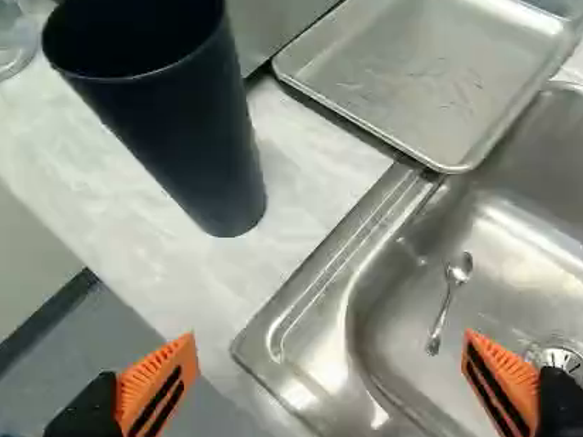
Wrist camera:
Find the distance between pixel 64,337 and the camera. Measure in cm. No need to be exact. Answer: The depth is 118 cm.
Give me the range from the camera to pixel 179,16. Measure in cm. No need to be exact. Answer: Roughly 22 cm.
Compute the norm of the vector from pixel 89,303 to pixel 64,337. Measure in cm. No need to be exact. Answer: My estimate is 13 cm.
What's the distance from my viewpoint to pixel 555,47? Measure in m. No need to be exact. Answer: Looks like 0.38 m.
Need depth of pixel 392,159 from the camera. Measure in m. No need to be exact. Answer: 0.33 m, roughly.
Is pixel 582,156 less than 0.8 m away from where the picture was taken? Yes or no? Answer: Yes.
